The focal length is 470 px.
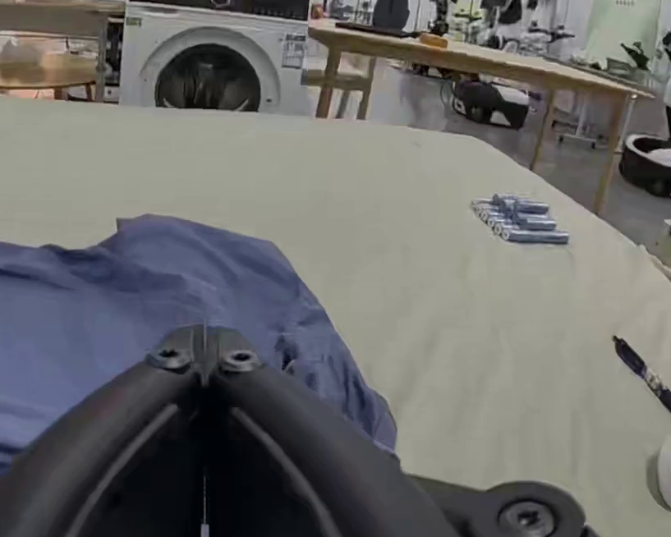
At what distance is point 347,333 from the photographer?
0.422 metres

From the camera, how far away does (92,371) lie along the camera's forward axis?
0.310m

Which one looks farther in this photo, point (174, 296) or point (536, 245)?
point (536, 245)

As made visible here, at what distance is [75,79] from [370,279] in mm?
1500

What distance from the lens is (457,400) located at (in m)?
0.379

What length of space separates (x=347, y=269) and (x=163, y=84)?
45.50 inches

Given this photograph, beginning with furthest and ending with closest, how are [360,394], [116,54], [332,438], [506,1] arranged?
[506,1] > [116,54] > [360,394] > [332,438]

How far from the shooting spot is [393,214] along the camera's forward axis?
2.129ft

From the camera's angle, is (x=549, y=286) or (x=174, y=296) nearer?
(x=174, y=296)

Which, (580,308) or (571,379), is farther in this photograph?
(580,308)

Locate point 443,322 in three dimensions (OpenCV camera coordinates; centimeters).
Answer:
(10.7, 5.6, 46.4)

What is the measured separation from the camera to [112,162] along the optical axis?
1.971 feet

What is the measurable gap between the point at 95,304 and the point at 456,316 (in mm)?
339

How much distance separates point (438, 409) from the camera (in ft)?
1.206

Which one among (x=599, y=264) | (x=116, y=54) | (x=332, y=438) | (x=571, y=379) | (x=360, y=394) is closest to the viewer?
(x=332, y=438)

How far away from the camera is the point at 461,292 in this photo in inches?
20.35

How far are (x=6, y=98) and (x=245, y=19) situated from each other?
783 millimetres

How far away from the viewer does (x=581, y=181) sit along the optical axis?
10.435 feet

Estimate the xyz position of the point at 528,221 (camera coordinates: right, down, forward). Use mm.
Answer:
(290, -53, 679)

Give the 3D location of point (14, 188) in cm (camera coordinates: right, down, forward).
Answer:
(-38.3, -7.8, 46.6)

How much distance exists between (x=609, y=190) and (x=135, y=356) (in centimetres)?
367.0

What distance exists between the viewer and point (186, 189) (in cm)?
58.0

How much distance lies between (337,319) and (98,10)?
1.418 m
